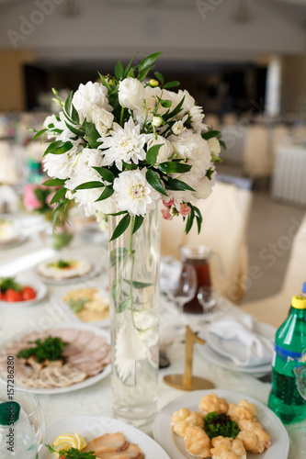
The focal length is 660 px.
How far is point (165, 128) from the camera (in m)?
1.397
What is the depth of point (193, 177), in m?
1.405
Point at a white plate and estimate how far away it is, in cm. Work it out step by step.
Pixel: (228, 362)
Edge pixels: (197, 347), (266, 374)
Size in pixels = sqrt((266 - 197)**2 + (374 - 347)**2) = 74 px
Actual size ~ 19.5 cm
Distance from the camera = focal length * actual size / size in pixels = 660 * 19.5 / 74 = 173.9 cm
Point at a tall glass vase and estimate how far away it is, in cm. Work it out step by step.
Pixel: (135, 319)
Edge pixels: (133, 218), (133, 424)
Size in pixels = 424 - 218 = 206 px
Actual size ~ 46.4 cm
Distance from the camera = focal length * actual size / size in pixels = 660 * 46.4 / 206 = 148.7 cm
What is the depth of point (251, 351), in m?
1.756
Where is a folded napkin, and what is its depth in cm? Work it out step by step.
Pixel: (242, 340)
Edge pixels: (207, 329), (272, 349)
Size in pixels = sqrt((272 - 207)**2 + (349 - 329)**2) = 68 px
Actual size ~ 18.7 cm
Distance from the camera = focal length * actual size / size in pixels = 660 * 18.7 / 68 = 181.5 cm
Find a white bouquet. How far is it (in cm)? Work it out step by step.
Pixel: (130, 148)
Edge pixels: (36, 133), (218, 161)
Size in pixels = sqrt((218 - 36)**2 + (161 - 133)**2) = 184 px
Actual size ~ 38.1 cm
Distance from the camera = focal length * actual size / size in pixels = 660 * 38.1 / 184 = 136.7 cm
